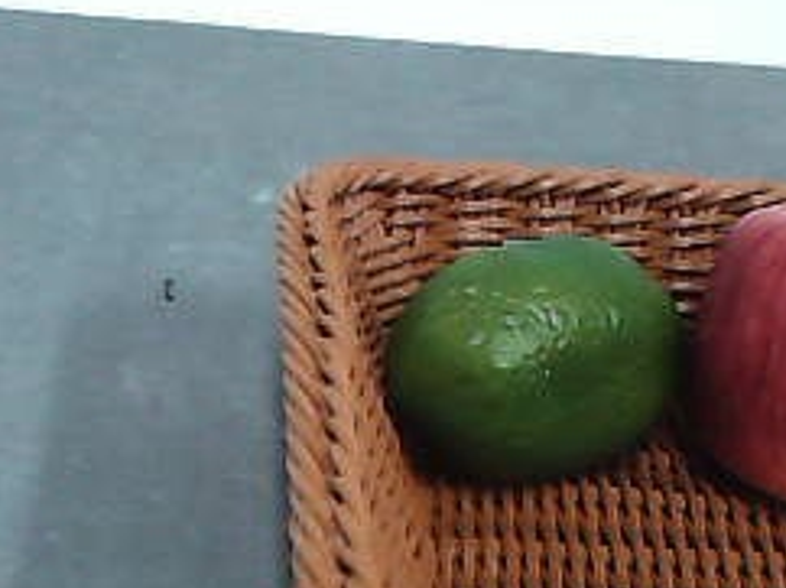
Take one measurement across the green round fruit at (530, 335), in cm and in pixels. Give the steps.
Physical span ≈ 5.7 cm
Endpoints: (517, 240), (551, 478)
Span in the image = √((551 - 517)² + (478 - 240)²) = 240 px
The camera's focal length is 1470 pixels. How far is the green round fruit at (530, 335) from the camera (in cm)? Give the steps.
Distance from the camera = focal length · physical span / span in the image = 1470 · 5.7 / 240 = 34.9 cm
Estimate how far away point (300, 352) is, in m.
0.307
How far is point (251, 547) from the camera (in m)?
0.355
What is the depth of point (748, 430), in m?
0.350
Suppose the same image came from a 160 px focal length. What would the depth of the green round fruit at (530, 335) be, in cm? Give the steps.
Distance from the camera = focal length · physical span / span in the image = 160 · 5.7 / 240 = 3.8 cm
